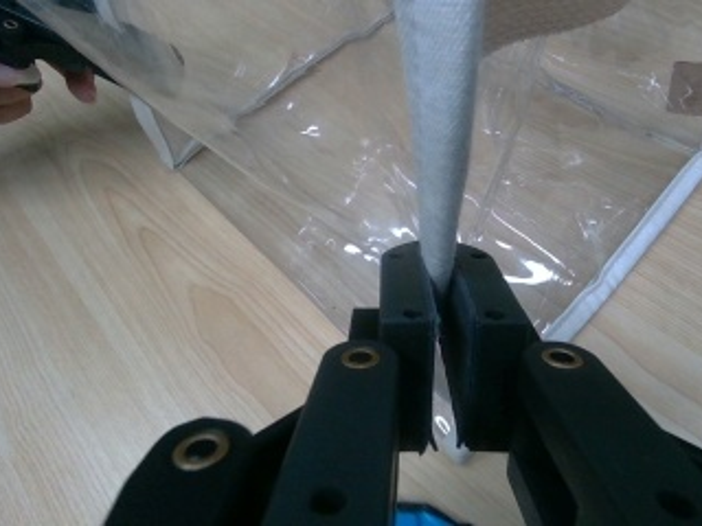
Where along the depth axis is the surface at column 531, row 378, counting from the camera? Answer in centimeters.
approx. 6.9 cm
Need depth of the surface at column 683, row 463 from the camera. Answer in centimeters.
approx. 5.0 cm
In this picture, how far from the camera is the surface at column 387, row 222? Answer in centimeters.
approx. 25.7 cm
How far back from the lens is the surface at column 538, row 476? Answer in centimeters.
approx. 6.8 cm
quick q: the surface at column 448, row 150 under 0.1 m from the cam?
yes
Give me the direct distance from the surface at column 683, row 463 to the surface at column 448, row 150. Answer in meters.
approx. 0.055 m
